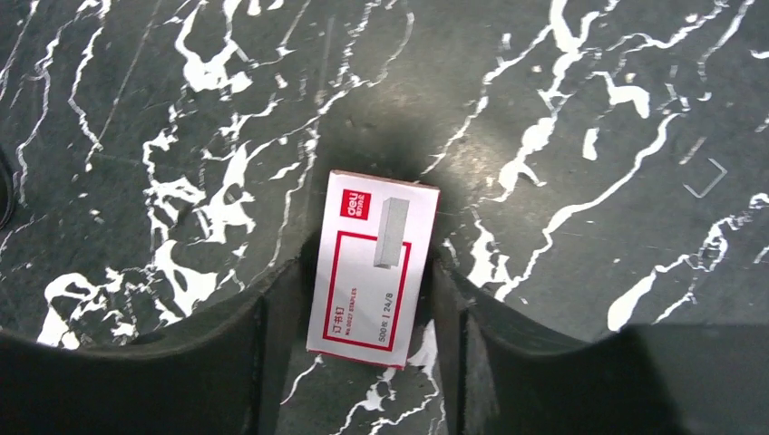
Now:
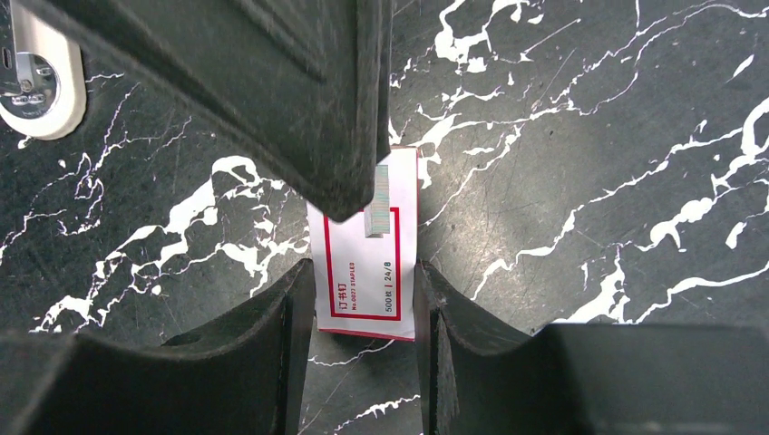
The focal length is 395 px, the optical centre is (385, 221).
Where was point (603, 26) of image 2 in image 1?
out of view
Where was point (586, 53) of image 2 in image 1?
[347, 15]
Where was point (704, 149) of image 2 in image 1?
[520, 66]
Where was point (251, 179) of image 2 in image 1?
[87, 292]
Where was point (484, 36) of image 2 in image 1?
[233, 47]
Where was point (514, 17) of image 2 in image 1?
[252, 12]
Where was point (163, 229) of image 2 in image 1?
hidden
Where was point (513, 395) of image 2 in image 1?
on the gripper
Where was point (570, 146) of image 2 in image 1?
[376, 125]
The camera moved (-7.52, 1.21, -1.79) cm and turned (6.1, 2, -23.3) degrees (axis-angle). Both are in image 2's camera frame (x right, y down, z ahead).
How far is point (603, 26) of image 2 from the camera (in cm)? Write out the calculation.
Same point in image 1: out of view, so can't triangulate
Depth ~ 16.1 cm
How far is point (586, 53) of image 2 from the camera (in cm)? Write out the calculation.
Same point in image 1: (347, 15)
Lens distortion: small
Without the rotation = (347, 15) rotated by (-6.1, -2, 23.3) degrees = (408, 64)
Shift in x = 408 - 586 = -178 px
Pixels from centre = 408 - 385 = 23 px
Depth = (focal length * move right - pixels from centre * move ahead) / shift = (395 * (-7.52) - 23 * (-1.79)) / (-178) = (-2970.4 - (-41.17)) / (-178) = -2929.23 / (-178) = 16.5 cm
